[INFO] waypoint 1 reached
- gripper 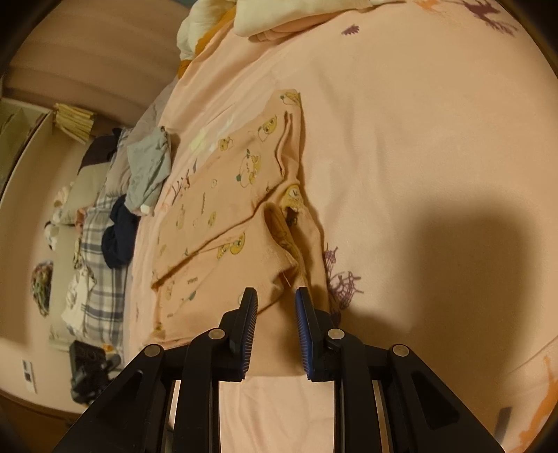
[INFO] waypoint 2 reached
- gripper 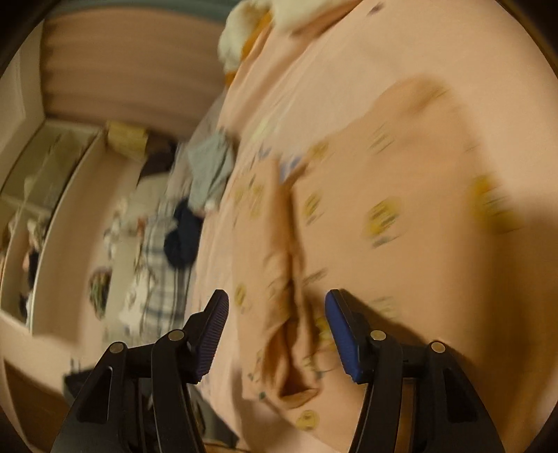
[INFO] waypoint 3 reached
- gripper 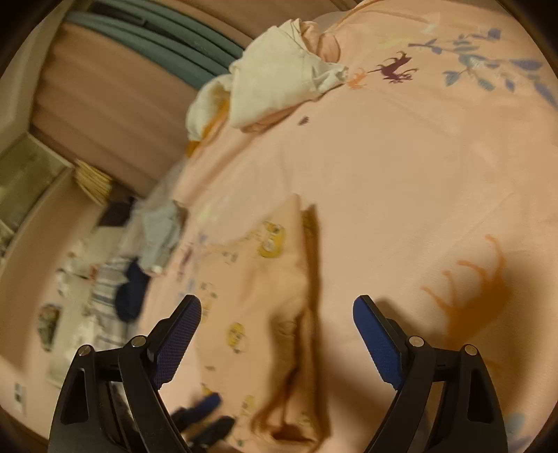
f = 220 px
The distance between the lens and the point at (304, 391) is 12.4 cm.
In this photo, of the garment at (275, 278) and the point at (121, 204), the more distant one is the point at (121, 204).
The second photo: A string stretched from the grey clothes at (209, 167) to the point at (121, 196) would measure 115.3 cm.
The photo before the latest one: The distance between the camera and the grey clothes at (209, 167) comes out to 61.0 cm.
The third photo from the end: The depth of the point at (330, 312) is 11.5 cm.
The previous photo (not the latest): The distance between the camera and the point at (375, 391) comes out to 4.7 cm.
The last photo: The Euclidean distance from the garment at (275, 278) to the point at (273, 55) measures 44.9 cm.
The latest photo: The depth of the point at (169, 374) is 6.6 cm.
